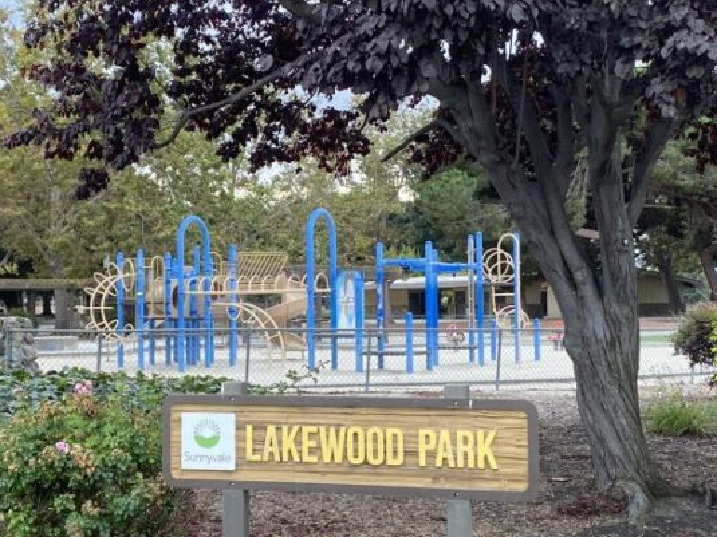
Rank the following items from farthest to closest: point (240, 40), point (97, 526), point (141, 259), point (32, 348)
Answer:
point (141, 259), point (32, 348), point (240, 40), point (97, 526)

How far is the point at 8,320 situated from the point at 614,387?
385 inches

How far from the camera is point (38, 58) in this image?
23.4 metres

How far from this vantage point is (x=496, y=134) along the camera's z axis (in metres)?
5.72

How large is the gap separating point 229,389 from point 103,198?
82.1 ft

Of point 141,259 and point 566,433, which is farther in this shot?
point 141,259

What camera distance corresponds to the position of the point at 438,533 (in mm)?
5042

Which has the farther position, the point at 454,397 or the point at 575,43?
the point at 575,43

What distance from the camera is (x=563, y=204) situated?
18.8 ft

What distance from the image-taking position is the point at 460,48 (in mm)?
4694

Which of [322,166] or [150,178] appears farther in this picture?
[150,178]

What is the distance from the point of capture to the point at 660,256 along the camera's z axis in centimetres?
3988

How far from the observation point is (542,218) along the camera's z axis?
5679 mm

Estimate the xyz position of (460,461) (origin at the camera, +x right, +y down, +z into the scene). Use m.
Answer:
(0.30, 0.57, 2.81)

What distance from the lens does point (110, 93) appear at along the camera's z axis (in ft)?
21.5

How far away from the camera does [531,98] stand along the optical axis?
21.5 feet

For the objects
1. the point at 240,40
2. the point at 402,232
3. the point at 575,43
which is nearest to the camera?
the point at 575,43

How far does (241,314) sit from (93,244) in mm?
10478

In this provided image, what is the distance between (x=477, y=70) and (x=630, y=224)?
1.42 metres

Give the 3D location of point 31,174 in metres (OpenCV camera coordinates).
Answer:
(-9.16, -2.64, 25.71)

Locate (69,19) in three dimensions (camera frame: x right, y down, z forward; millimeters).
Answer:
(-2241, -1929, 7155)

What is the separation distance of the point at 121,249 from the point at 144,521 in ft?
85.1

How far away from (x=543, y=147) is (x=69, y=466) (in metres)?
3.54
